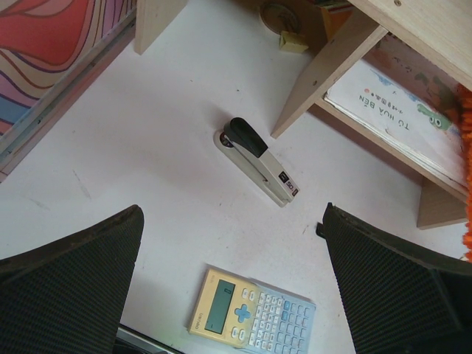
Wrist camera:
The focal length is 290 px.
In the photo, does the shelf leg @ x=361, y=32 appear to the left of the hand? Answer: Nope.
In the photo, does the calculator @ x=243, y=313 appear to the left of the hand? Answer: Nope.
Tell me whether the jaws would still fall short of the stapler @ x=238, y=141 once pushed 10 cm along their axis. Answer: Yep.
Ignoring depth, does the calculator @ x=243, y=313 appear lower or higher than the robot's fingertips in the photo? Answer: The calculator @ x=243, y=313 is lower in the photo.
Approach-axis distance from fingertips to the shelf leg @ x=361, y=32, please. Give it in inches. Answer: Around 9.5 in forward.
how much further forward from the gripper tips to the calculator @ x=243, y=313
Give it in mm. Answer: About 17 mm, forward only.
